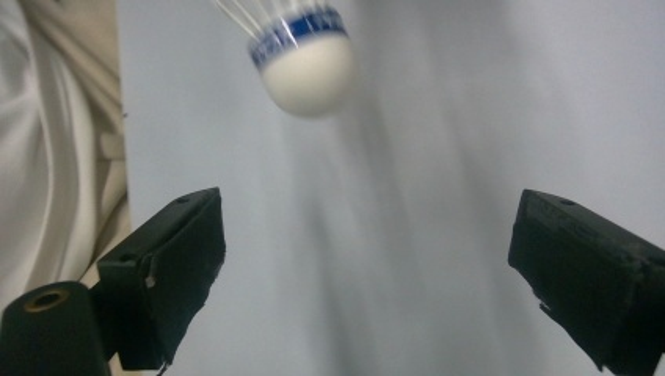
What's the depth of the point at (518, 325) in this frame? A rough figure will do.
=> about 17 centimetres
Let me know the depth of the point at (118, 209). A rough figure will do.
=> about 23 centimetres
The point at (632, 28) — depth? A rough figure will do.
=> about 21 centimetres
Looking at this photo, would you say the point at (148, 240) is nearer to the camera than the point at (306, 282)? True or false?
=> true
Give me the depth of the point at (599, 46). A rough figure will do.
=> about 21 centimetres
